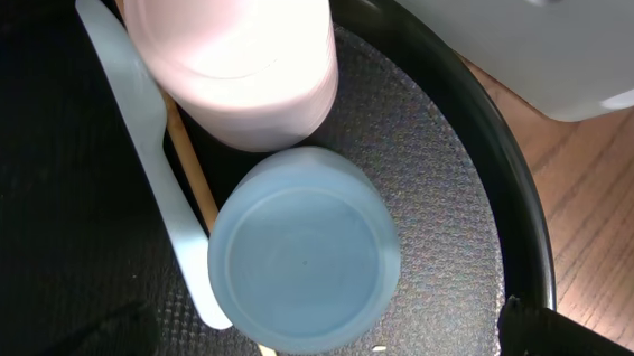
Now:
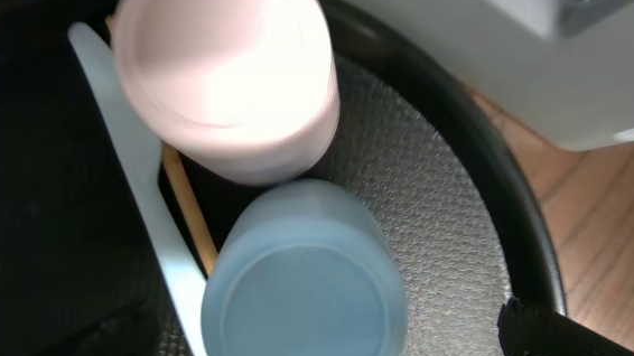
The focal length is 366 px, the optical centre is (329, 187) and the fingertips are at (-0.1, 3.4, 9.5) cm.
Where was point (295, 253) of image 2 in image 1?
[296, 198]
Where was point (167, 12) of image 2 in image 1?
out of view
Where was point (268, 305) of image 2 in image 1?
[270, 246]
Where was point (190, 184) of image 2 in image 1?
[195, 151]
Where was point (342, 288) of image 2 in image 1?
[339, 232]
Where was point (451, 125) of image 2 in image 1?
[447, 95]
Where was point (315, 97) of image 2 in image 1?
[315, 61]
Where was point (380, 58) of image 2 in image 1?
[378, 28]
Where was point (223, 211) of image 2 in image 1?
[226, 179]
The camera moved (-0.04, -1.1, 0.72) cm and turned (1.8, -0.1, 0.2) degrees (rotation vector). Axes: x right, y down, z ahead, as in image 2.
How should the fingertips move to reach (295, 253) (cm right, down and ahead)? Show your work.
In image 1: (296, 198)
Lens distortion: small
Without the rotation = (296, 198) rotated by (-1.8, 0.1, -0.2) degrees = (297, 210)
Shift in y = 210 - 253 = -43 px
Pixels from centre = 210 - 187 = 23 px
Depth = (focal length · move down - pixels from centre · move ahead) / shift = (366 · (-1.1) - 23 · 0.72) / (-43) = (-402.6 - 16.56) / (-43) = -419.16 / (-43) = 9.7 cm
Right of the camera = (x - centre x) · depth / focal length = (295 - 329) · 9.7 / 366 = -0.9 cm
Down from the camera = (y - centre y) · depth / focal length = (253 - 187) · 9.7 / 366 = 1.7 cm
Offset = (right, down, depth) - fingertips = (-0.9, 1.7, 9.7) - (-0.1, 3.4, 9.5) = (-0.8, -1.7, 0.2) cm
Between the fingers? maybe
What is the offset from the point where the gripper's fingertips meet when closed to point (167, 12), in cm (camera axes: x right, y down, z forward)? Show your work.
In image 1: out of view, so can't triangulate
Estimated depth ≈ 9.1 cm
Right of the camera = (x - centre x) · depth / focal length = (167 - 329) · 9.1 / 366 = -4.0 cm
Down from the camera = (y - centre y) · depth / focal length = (12 - 187) · 9.1 / 366 = -4.4 cm
Offset = (right, down, depth) - fingertips = (-4.0, -4.4, 9.1) - (-0.1, 3.4, 9.5) = (-3.9, -7.8, -0.4) cm
Between the fingers? no
